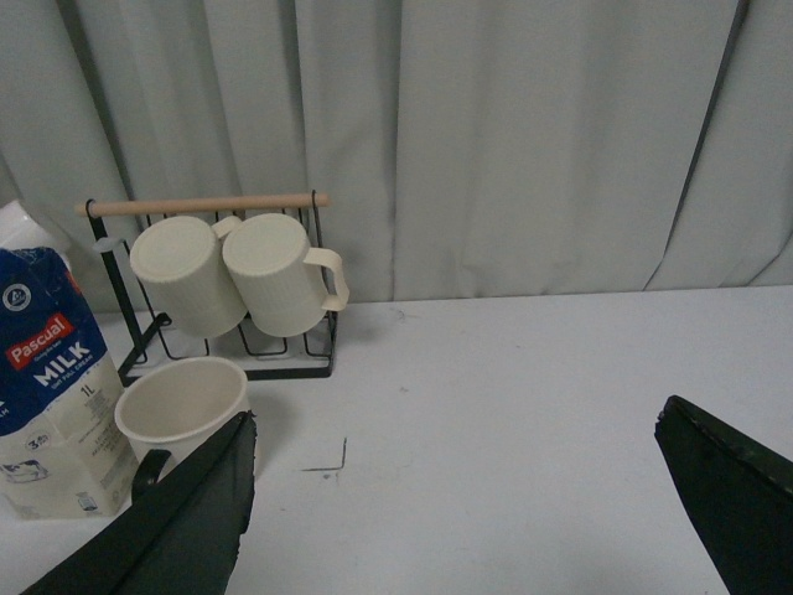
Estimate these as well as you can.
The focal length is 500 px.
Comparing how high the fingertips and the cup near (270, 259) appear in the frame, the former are lower.
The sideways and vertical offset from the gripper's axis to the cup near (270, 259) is 116mm left and 107mm down.
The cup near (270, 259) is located 342mm from the end effector's fingertips.
